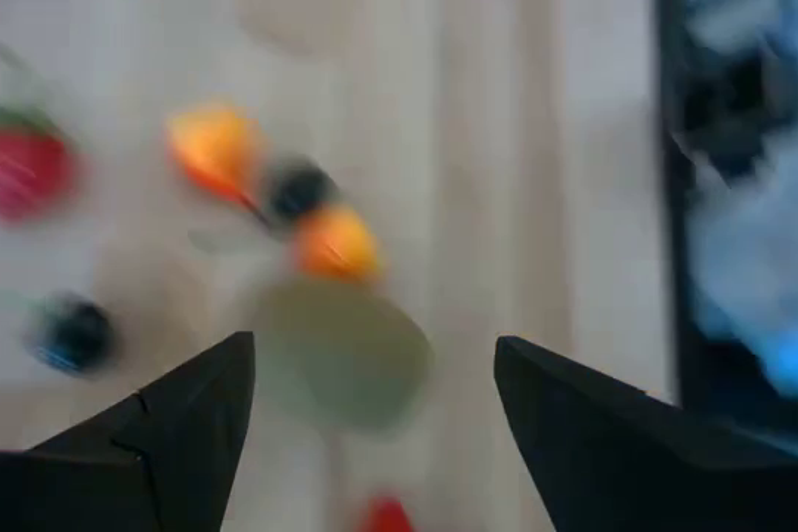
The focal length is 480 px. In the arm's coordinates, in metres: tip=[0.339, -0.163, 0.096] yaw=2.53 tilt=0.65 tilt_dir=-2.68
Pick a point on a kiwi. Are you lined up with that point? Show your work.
Kiwi: at (342, 355)
Where the gripper would land if lowered vertically: (327, 357)
Offset right in the image ≈ 0.004 m
Offset up in the image ≈ 0.001 m
Image right, in the arm's axes = (cos(yaw), sin(yaw)) = (cos(2.53), sin(2.53)) = (-0.819, 0.574)
Image up, in the arm's axes = (-sin(yaw), cos(yaw)) = (-0.574, -0.819)
Move = offset right · image right + offset up · image up = 0.004 · (-0.819, 0.574) + 0.001 · (-0.574, -0.819) = (-0.004, 0.001) m
Target = tip + move = (0.339, -0.163) + (-0.004, 0.001) = (0.335, -0.162) m
Length of the move = √((-0.004)² + 0.001²) = 0.004 m
Lined up (within 0.02 m)? 0.004 < 0.02, so yes
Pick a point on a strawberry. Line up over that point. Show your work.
Strawberry: at (12, 167)
Where the gripper would land if lowered vertically: (327, 357)
Offset right in the image ≈ -0.093 m
Offset up in the image ≈ 0.054 m
Image right, in the arm's axes = (cos(yaw), sin(yaw)) = (cos(2.53), sin(2.53)) = (-0.819, 0.574)
Image up, in the arm's axes = (-sin(yaw), cos(yaw)) = (-0.574, -0.819)
Move = offset right · image right + offset up · image up = -0.093 · (-0.819, 0.574) + 0.054 · (-0.574, -0.819) = (0.045, -0.098) m
Target = tip + move = (0.339, -0.163) + (0.045, -0.098) = (0.384, -0.261) m
Length of the move = √(0.045² + (-0.098)²) = 0.108 m
Lined up before moving (within 0.02 m)? 0.108 ≥ 0.02, so no
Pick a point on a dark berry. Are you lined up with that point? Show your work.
Dark berry: at (297, 188)
Where the gripper would land if lowered vertically: (327, 357)
Offset right in the image ≈ -0.003 m
Offset up in the image ≈ 0.062 m
Image right, in the arm's axes = (cos(yaw), sin(yaw)) = (cos(2.53), sin(2.53)) = (-0.819, 0.574)
Image up, in the arm's axes = (-sin(yaw), cos(yaw)) = (-0.574, -0.819)
Move = offset right · image right + offset up · image up = -0.003 · (-0.819, 0.574) + 0.062 · (-0.574, -0.819) = (-0.033, -0.052) m
Target = tip + move = (0.339, -0.163) + (-0.033, -0.052) = (0.306, -0.215) m
Length of the move = √((-0.033)² + (-0.052)²) = 0.062 m
Lined up (within 0.02 m)? 0.062 ≥ 0.02, so no
